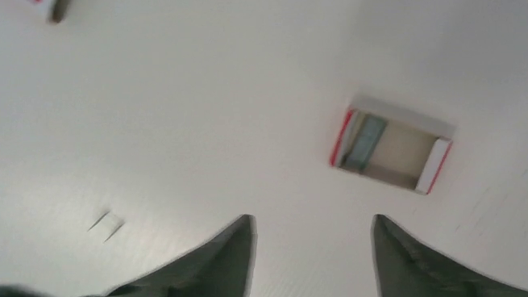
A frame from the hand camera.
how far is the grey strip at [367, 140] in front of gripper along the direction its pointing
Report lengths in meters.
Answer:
0.074 meters
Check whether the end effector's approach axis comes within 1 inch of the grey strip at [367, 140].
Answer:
no
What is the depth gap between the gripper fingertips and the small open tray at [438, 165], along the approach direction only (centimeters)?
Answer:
6.8 centimeters
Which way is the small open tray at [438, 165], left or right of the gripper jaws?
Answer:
right
